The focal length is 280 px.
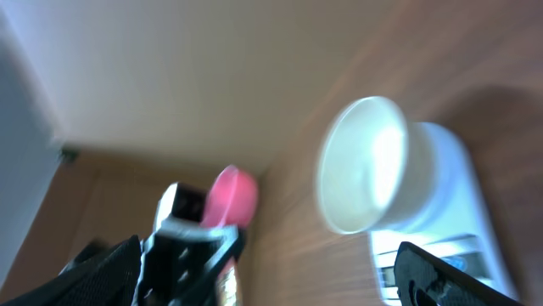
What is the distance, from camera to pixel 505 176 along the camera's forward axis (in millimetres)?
262

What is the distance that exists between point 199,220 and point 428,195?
0.805 feet

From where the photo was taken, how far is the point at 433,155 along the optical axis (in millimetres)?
291

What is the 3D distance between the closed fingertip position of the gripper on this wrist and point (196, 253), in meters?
0.179

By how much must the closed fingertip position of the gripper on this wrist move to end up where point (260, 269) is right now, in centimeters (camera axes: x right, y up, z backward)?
(-2.8, -34.8, -80.2)

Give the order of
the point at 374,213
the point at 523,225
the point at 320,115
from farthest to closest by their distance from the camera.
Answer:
1. the point at 320,115
2. the point at 374,213
3. the point at 523,225

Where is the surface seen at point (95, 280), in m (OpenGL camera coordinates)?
(-0.045, -0.033, -0.070)

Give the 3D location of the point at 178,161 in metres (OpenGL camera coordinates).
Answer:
(-0.362, -0.037, -1.106)

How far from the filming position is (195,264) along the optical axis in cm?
24.3

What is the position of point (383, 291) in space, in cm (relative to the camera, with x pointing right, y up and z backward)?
(14.9, -17.9, -35.3)

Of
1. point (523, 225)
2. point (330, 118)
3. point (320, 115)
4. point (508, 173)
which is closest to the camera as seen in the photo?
point (523, 225)

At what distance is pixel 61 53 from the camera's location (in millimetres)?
650

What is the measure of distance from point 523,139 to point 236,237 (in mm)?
278

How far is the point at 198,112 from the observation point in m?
0.823

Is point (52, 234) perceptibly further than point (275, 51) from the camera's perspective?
Yes

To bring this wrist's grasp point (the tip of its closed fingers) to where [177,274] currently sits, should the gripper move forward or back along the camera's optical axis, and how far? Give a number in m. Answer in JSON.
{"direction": "forward", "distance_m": 0.152}

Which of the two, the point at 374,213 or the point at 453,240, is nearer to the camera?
the point at 453,240

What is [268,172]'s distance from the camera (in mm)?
1070

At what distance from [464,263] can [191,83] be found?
666 mm

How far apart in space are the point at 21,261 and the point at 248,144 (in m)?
0.777

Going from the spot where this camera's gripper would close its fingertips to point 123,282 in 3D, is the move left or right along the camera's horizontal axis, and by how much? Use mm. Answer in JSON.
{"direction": "left", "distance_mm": 44}

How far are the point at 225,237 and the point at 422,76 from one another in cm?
35.4

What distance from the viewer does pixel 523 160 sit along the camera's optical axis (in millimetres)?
250

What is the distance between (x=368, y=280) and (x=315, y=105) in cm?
47.6

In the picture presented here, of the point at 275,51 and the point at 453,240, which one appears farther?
the point at 275,51

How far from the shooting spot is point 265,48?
606 millimetres

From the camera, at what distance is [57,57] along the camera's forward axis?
2.171 feet
